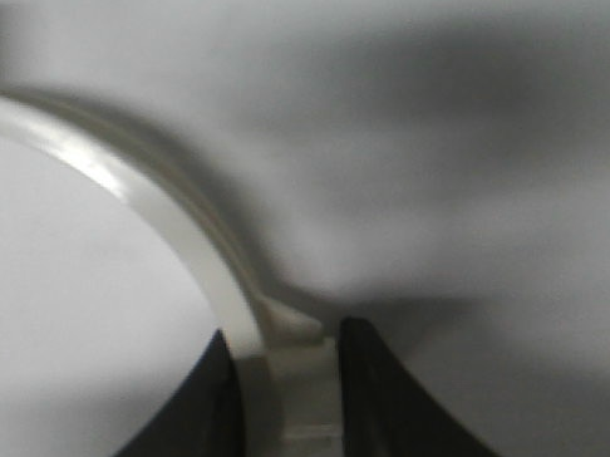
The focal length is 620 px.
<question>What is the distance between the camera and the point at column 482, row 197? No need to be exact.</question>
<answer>12 centimetres</answer>
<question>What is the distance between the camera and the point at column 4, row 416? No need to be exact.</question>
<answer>13 centimetres</answer>
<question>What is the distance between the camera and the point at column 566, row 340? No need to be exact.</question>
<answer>12 centimetres</answer>
